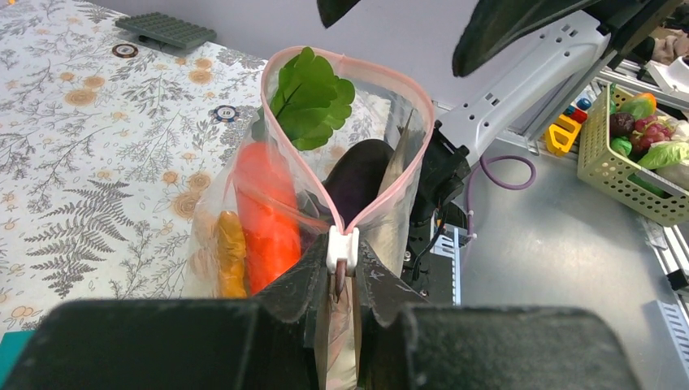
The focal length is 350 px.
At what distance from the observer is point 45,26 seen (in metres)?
0.604

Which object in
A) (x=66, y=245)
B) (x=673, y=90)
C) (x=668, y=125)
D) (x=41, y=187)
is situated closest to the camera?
(x=66, y=245)

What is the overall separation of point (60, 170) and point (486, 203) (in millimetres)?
626

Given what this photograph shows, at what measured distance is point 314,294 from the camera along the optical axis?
85mm

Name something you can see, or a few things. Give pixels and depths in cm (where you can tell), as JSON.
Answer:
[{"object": "purple eggplant", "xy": [362, 181], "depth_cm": 24.5}, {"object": "pinkish zipper", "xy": [341, 249], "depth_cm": 11.2}, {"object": "orange carrot", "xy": [267, 213]}]

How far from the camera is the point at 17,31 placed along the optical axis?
580mm

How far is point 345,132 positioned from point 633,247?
54.8cm

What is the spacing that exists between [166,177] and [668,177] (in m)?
0.841

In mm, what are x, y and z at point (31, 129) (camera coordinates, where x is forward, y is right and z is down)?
(471, -430, -94)

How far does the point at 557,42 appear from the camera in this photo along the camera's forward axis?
373mm

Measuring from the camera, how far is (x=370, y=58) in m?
0.701

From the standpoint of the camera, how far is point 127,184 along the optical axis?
45.6 centimetres

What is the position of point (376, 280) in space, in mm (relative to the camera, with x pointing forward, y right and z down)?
(93, 8, 22)

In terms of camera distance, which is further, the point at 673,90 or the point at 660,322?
the point at 673,90

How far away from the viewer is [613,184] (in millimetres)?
659

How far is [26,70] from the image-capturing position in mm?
533

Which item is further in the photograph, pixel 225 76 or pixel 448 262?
pixel 225 76

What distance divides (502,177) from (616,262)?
22.9cm
